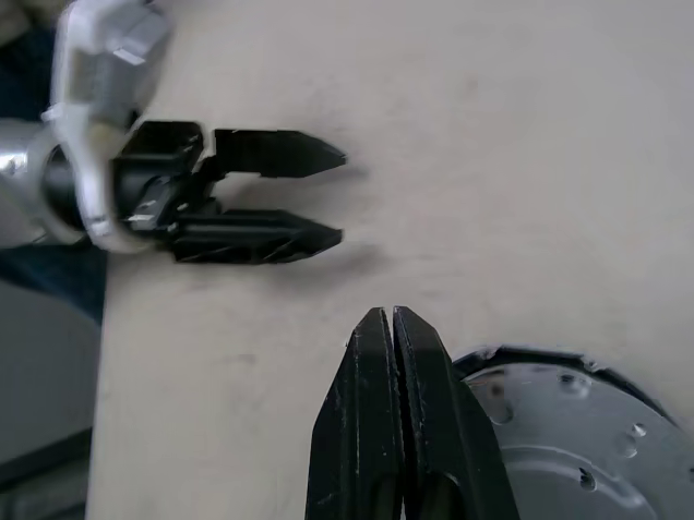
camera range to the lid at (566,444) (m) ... 0.122
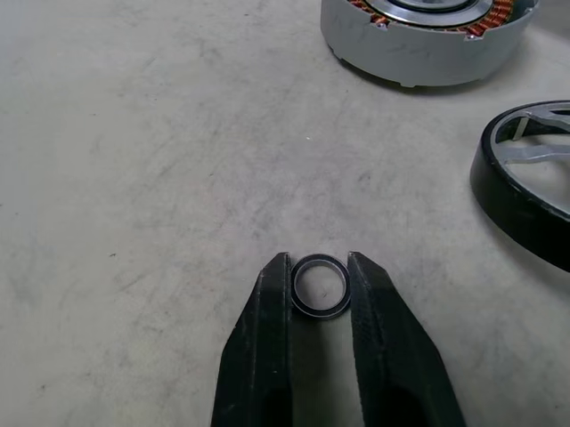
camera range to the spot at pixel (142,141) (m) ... 0.133
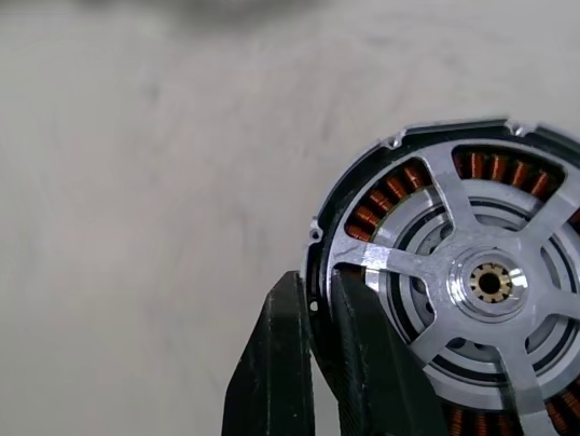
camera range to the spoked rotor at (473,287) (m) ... 0.093
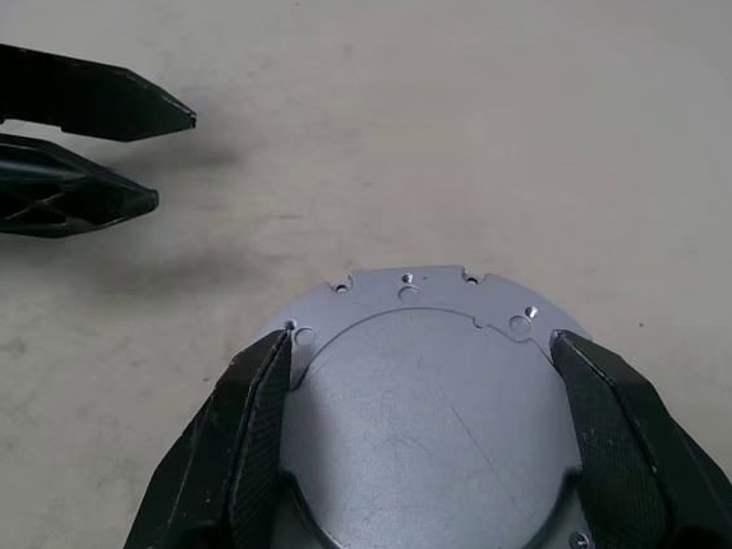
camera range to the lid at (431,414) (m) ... 0.094
